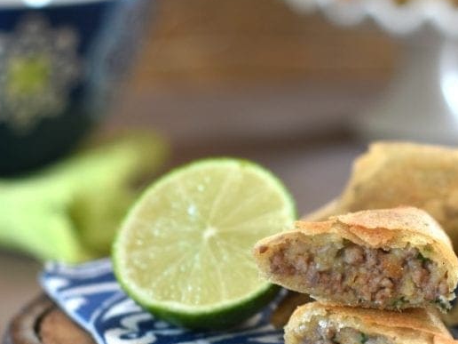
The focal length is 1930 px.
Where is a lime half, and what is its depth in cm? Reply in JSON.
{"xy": [202, 241], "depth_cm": 51.7}
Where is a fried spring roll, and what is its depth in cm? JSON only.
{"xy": [365, 260], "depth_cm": 48.1}
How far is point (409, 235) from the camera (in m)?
0.478
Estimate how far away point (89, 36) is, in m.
0.675
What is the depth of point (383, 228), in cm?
47.8
